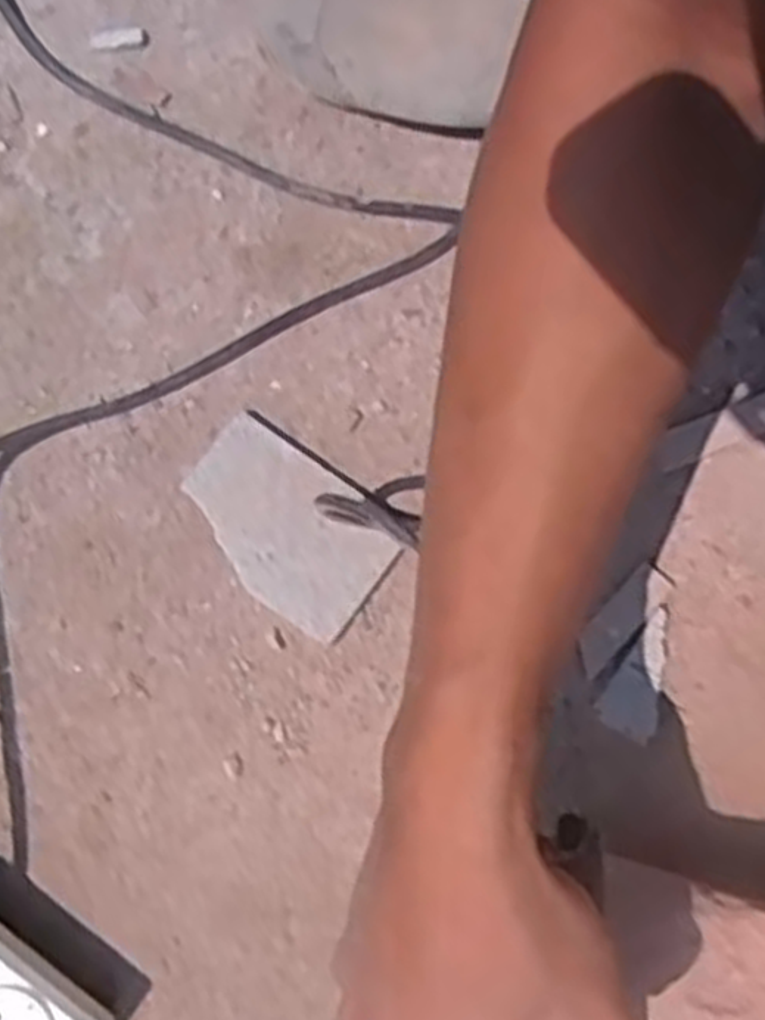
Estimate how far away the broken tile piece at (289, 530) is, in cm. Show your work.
Endpoints: (197, 461), (374, 592)
Actual size ≈ 10.4 cm
Size in the image = √((374 - 197)² + (592 - 461)²) = 220 px
Focal length ≈ 1150 px
Distance = focal length × actual size / size in the image = 1150 × 10.4 / 220 = 54.4 cm
